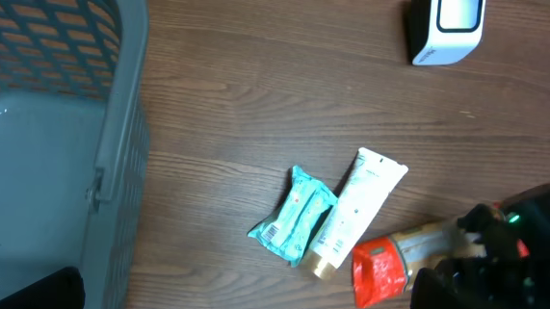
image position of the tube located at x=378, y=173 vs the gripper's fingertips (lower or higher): higher
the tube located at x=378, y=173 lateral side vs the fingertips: right
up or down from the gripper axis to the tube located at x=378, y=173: down
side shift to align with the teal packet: right: 5 cm
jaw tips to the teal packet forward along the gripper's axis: 29 cm
